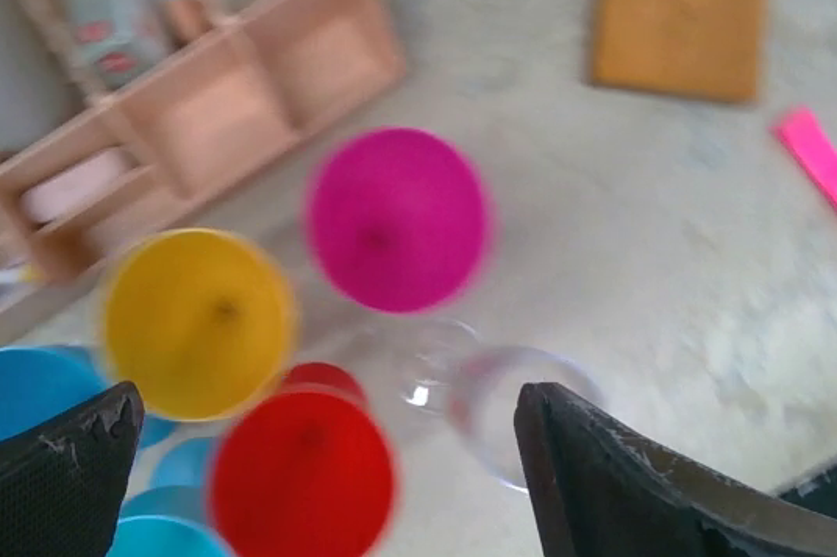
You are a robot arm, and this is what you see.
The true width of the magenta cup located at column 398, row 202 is 8.2 centimetres.
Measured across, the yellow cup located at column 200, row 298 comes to 8.4 centimetres.
